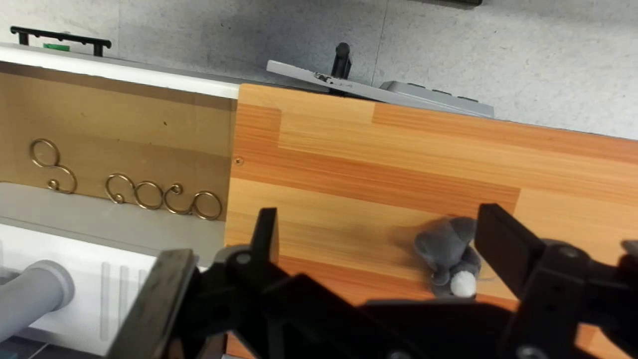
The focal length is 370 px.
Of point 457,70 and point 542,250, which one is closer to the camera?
point 542,250

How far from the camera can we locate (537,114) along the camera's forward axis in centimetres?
85.2

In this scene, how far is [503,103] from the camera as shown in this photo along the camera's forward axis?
2.807ft

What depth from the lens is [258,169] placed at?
30.8cm

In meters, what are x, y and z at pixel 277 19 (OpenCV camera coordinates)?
(-0.095, -0.366, 0.830)

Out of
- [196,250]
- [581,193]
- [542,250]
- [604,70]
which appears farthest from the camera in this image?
[604,70]

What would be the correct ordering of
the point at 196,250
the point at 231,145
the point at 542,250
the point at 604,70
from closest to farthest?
the point at 542,250 → the point at 196,250 → the point at 231,145 → the point at 604,70

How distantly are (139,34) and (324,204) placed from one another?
2.631 feet

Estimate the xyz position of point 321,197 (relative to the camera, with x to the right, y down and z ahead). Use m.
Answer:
(0.002, 0.014, 0.307)

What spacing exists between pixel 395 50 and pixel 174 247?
2.263ft

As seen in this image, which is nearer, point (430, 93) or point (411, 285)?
point (411, 285)

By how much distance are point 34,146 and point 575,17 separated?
1031 millimetres

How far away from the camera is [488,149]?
0.927ft

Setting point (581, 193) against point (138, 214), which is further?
point (138, 214)

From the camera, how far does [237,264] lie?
110 mm

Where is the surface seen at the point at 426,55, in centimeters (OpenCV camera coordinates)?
(24.9, -29.2, 85.0)

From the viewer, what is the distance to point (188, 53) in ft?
2.853

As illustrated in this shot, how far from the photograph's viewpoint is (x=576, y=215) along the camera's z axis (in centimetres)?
28.4

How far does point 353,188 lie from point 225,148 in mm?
177

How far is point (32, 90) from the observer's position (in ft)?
1.341

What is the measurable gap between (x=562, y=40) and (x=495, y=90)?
0.575 feet

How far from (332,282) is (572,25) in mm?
858

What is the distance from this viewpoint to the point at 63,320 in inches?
14.60
